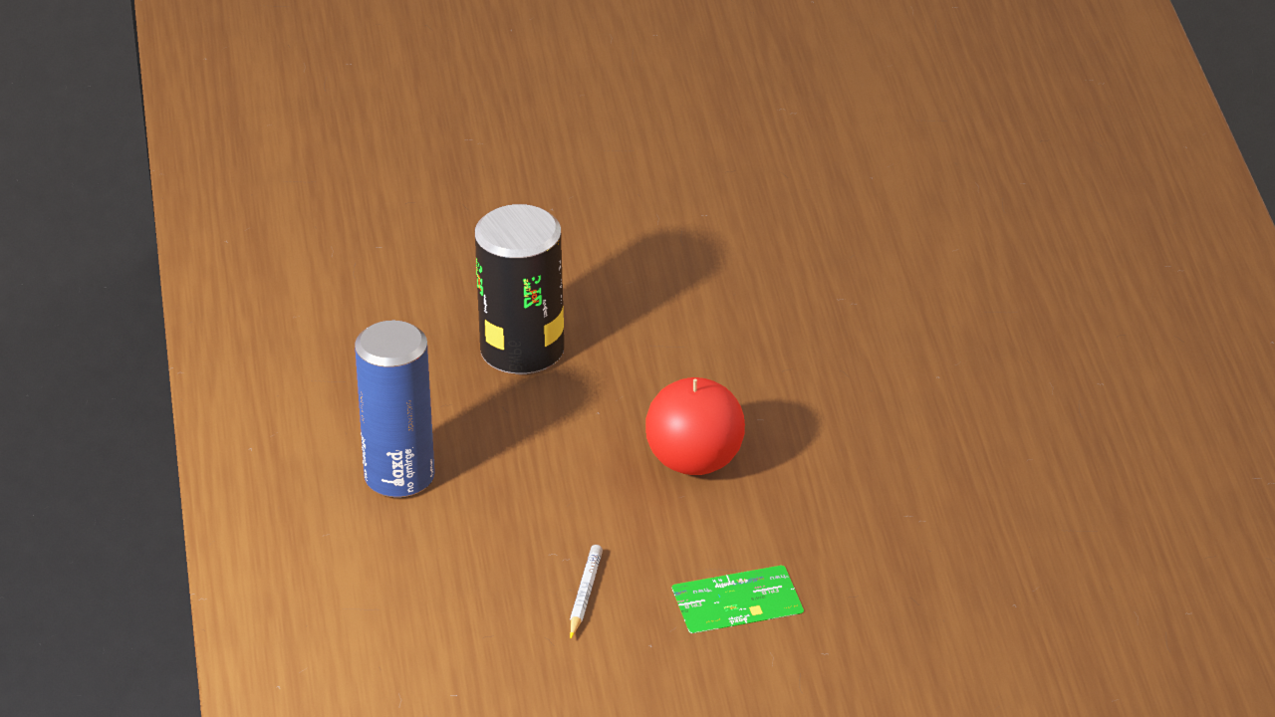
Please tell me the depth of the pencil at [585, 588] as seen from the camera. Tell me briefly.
Close to 2.90 m.
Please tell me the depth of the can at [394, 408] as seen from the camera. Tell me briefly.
Close to 2.93 m.
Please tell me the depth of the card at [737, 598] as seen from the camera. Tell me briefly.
Close to 2.90 m.
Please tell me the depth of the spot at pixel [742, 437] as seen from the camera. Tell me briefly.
Close to 2.99 m.
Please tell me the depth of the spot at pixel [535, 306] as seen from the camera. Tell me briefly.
Close to 3.06 m.
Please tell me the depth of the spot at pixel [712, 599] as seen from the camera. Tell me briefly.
Close to 2.90 m.
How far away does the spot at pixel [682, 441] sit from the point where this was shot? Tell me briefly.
About 2.97 m.
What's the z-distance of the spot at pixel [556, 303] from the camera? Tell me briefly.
Approximately 3.08 m.
